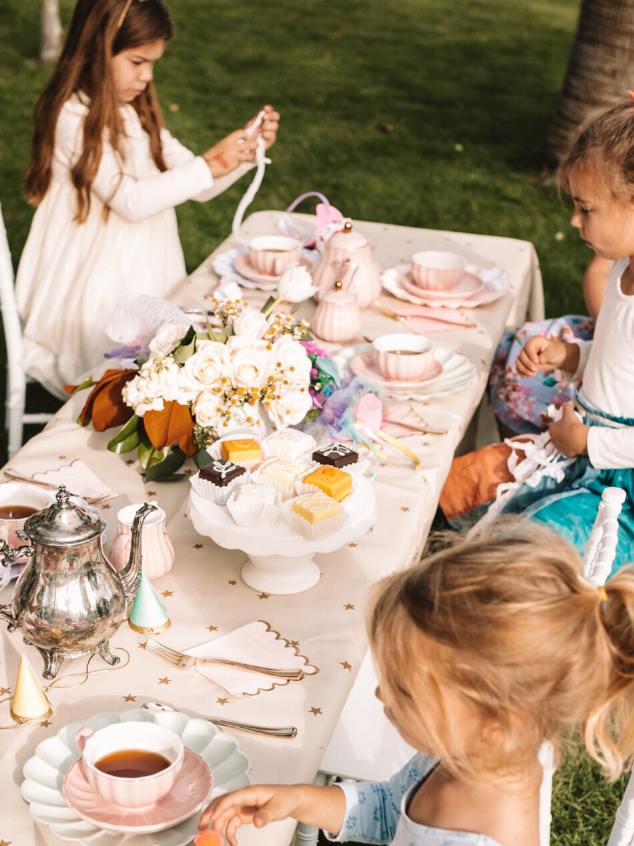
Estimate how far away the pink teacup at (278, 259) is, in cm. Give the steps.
Edges: (247, 256), (301, 256)
True size ≈ 17.8 cm
Size in pixels = 301 - 247 = 54 px
Focal length ≈ 1240 px
Depth = focal length × true size / size in pixels = 1240 × 17.8 / 54 = 408.7 cm
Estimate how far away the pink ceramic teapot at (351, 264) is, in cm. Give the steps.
Edges: (346, 221), (364, 309)
True size ≈ 27.8 cm
Size in pixels = √((364 - 346)² + (309 - 221)²) = 90 px
Depth = focal length × true size / size in pixels = 1240 × 27.8 / 90 = 383.0 cm
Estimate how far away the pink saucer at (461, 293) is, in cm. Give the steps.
Edges: (383, 285), (507, 280)
True size ≈ 40.5 cm
Size in pixels = √((507 - 383)² + (285 - 280)²) = 124 px
Depth = focal length × true size / size in pixels = 1240 × 40.5 / 124 = 405.0 cm
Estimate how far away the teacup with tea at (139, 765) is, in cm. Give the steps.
Edges: (81, 759), (183, 759)
True size ≈ 16.8 cm
Size in pixels = 183 - 81 = 102 px
Depth = focal length × true size / size in pixels = 1240 × 16.8 / 102 = 204.2 cm
